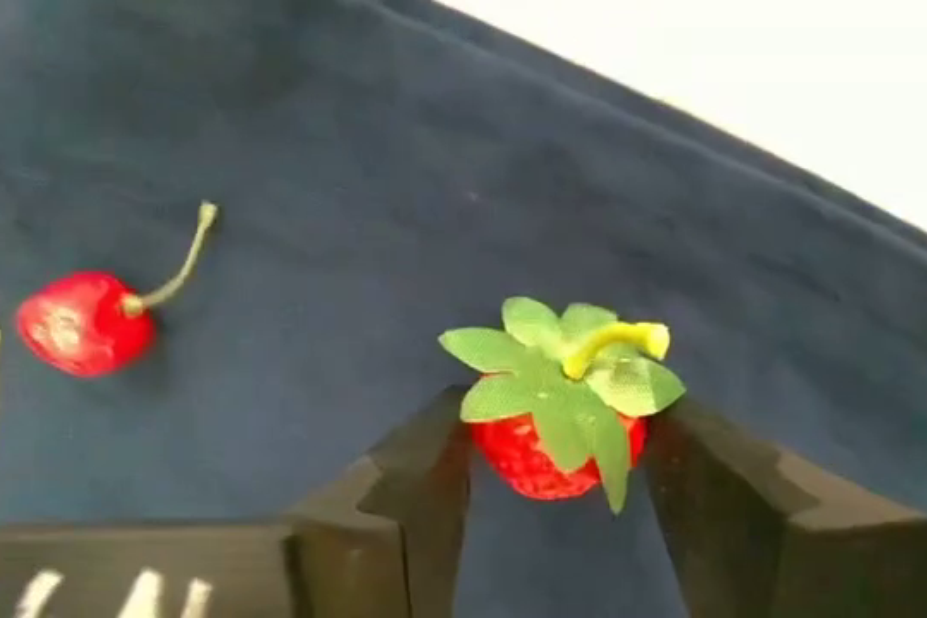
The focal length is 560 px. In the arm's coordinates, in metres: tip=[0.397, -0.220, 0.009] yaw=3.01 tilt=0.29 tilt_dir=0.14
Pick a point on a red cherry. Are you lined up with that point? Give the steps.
Red cherry: at (81, 323)
Spot straight below the gripper: (564, 402)
Error right in the image ≈ -0.106 m
Error up in the image ≈ 0.007 m
Image right, in the arm's axes = (cos(yaw), sin(yaw)) = (cos(3.01), sin(3.01)) = (-0.991, 0.131)
Image up, in the arm's axes = (-sin(yaw), cos(yaw)) = (-0.131, -0.991)
Move = error right × image right + error up × image up = -0.106 × (-0.991, 0.131) + 0.007 × (-0.131, -0.991) = (0.104, -0.021) m
Target = tip + move = (0.397, -0.220) + (0.104, -0.021) = (0.501, -0.241) m
Length of the move = √(0.104² + (-0.021)²) = 0.106 m
Lined up (within 0.02 m)? 0.106 ≥ 0.02, so no
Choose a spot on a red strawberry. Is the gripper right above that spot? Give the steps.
Red strawberry: at (555, 428)
Spot straight below the gripper: (564, 402)
Error right in the image ≈ 0.001 m
Error up in the image ≈ 0.006 m (as if seen from straight overhead; perspective puts the point's pixel below the landing spot)
Image right, in the arm's axes = (cos(yaw), sin(yaw)) = (cos(3.01), sin(3.01)) = (-0.991, 0.131)
Image up, in the arm's axes = (-sin(yaw), cos(yaw)) = (-0.131, -0.991)
Move = error right × image right + error up × image up = 0.001 × (-0.991, 0.131) + 0.006 × (-0.131, -0.991) = (-0.002, -0.006) m
Target = tip + move = (0.397, -0.220) + (-0.002, -0.006) = (0.395, -0.226) m
Length of the move = √((-0.002)² + (-0.006)²) = 0.006 m
Lined up (within 0.02 m)? 0.006 < 0.02, so yes
